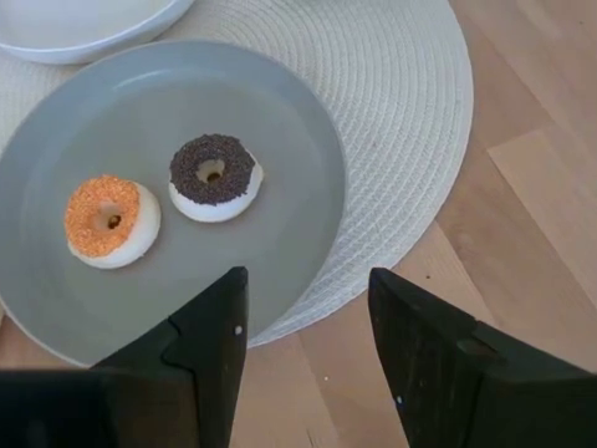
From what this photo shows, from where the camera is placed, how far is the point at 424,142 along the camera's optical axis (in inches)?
9.50

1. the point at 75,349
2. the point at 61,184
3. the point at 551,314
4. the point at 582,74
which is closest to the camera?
the point at 75,349

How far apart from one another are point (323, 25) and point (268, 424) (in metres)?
0.251

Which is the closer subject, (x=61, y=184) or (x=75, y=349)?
(x=75, y=349)

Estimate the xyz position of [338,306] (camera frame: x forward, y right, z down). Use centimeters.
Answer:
(20.5, 2.0, 4.2)

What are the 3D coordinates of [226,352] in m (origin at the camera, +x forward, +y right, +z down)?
(0.078, -0.014, 0.025)

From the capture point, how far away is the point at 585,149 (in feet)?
0.785

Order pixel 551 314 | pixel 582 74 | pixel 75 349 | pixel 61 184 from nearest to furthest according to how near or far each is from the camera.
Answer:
pixel 75 349 < pixel 551 314 < pixel 61 184 < pixel 582 74

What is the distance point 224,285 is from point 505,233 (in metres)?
0.185

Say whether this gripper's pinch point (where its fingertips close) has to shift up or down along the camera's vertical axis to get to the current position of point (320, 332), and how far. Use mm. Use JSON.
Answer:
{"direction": "down", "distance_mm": 36}

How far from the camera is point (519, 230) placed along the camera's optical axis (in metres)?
0.222

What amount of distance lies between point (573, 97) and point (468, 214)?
10.7 centimetres

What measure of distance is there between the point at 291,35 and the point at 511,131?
0.155 metres

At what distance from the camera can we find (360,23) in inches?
10.97

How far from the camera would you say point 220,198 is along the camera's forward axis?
204 mm

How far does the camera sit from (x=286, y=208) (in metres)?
0.223

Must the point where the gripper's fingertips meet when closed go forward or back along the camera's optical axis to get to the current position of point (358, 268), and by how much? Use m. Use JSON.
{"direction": "forward", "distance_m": 0.103}

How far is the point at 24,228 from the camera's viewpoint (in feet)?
0.706

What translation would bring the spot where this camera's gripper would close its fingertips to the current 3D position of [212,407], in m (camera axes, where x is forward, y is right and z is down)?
(-0.040, -0.020, 0.014)

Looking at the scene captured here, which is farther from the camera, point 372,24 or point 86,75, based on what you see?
point 372,24

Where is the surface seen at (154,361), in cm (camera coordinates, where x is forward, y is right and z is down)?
(5.8, -2.1, 2.0)

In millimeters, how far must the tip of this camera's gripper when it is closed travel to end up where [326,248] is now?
94

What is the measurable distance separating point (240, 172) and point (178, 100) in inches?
3.15

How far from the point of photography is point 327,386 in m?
0.193

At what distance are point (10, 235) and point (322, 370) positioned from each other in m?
0.180

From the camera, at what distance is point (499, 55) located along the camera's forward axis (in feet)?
0.871
